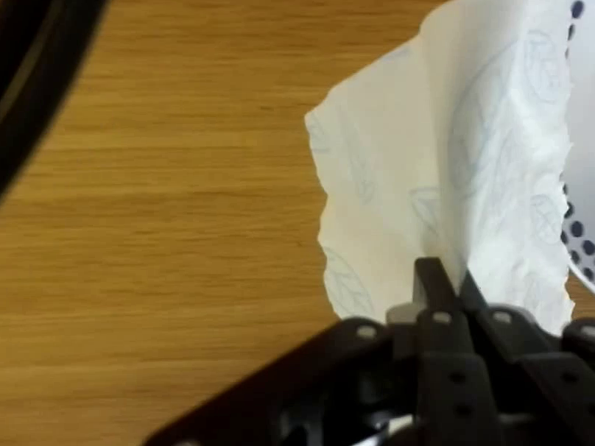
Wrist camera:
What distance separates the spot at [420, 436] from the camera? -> 87 millimetres
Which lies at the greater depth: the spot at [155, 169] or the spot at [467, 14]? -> The spot at [155, 169]
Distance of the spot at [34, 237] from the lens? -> 306 millimetres
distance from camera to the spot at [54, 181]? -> 297 millimetres
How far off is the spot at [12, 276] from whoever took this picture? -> 312 millimetres
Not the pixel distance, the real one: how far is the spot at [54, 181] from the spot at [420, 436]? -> 263 millimetres
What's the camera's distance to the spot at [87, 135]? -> 290 millimetres
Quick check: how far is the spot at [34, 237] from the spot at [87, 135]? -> 65 millimetres
